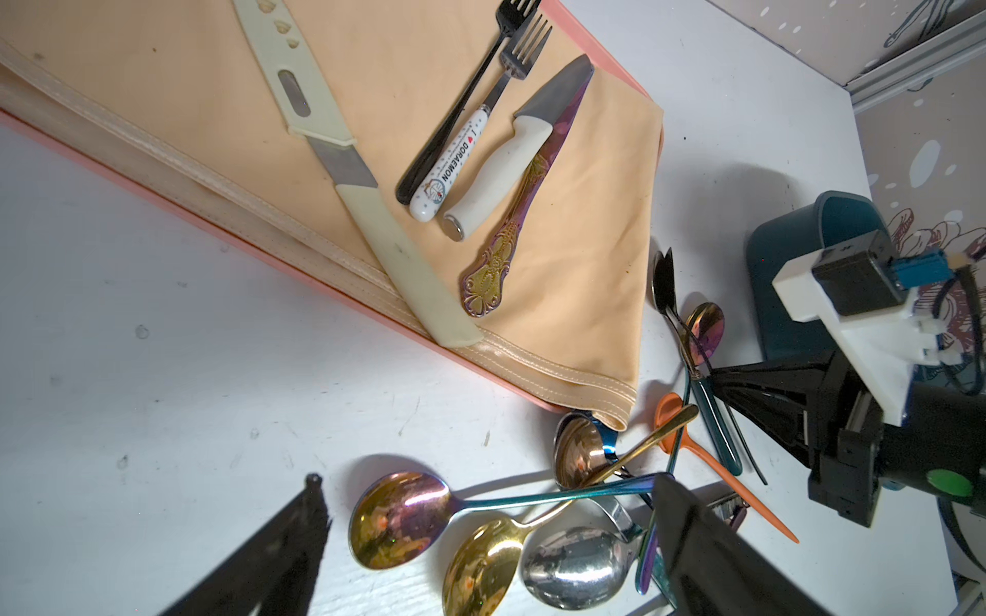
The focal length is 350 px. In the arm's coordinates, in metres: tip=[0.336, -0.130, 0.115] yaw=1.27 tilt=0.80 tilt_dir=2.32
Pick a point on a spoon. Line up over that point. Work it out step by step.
Spoon: pixel (480, 572)
Going straight down, the gripper lands at: (403, 440)
Gap right in the picture ~ 0.039 m
Gap up in the picture ~ -0.061 m
Picture right, in the arm's axes = (cos(yaw), sin(yaw)) = (cos(1.27), sin(1.27)) = (0.296, 0.955)
Picture up, in the arm's axes = (-sin(yaw), cos(yaw)) = (-0.955, 0.296)
Move = gap right * picture right + gap up * picture up = 0.039 * (0.296, 0.955) + (-0.061) * (-0.955, 0.296) = (0.070, 0.019) m
Goal = tip + move = (0.336, -0.130) + (0.070, 0.019) = (0.406, -0.111) m
Length of the move = sqrt(0.070**2 + 0.019**2) = 0.073 m
Lined up already (within 0.02 m)? 0.073 >= 0.02, so no
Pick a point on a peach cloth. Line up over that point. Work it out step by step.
Peach cloth: pixel (159, 62)
Going straight down, the gripper lands at: (403, 440)
Gap right in the picture ~ -0.120 m
Gap up in the picture ~ 0.163 m
Picture right, in the arm's axes = (cos(yaw), sin(yaw)) = (cos(1.27), sin(1.27)) = (0.296, 0.955)
Picture up, in the arm's axes = (-sin(yaw), cos(yaw)) = (-0.955, 0.296)
Move = gap right * picture right + gap up * picture up = -0.120 * (0.296, 0.955) + 0.163 * (-0.955, 0.296) = (-0.191, -0.066) m
Goal = tip + move = (0.336, -0.130) + (-0.191, -0.066) = (0.145, -0.196) m
Length of the move = sqrt((-0.191)**2 + (-0.066)**2) = 0.202 m
Lined up already (within 0.02 m)? 0.202 >= 0.02, so no
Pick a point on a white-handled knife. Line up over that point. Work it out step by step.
White-handled knife: pixel (303, 95)
Going straight down, the gripper lands at: (403, 440)
Gap right in the picture ~ -0.061 m
Gap up in the picture ~ 0.164 m
Picture right, in the arm's axes = (cos(yaw), sin(yaw)) = (cos(1.27), sin(1.27)) = (0.296, 0.955)
Picture up, in the arm's axes = (-sin(yaw), cos(yaw)) = (-0.955, 0.296)
Move = gap right * picture right + gap up * picture up = -0.061 * (0.296, 0.955) + 0.164 * (-0.955, 0.296) = (-0.175, -0.010) m
Goal = tip + move = (0.336, -0.130) + (-0.175, -0.010) = (0.161, -0.140) m
Length of the move = sqrt((-0.175)**2 + (-0.010)**2) = 0.175 m
Lined up already (within 0.02 m)? 0.175 >= 0.02, so no
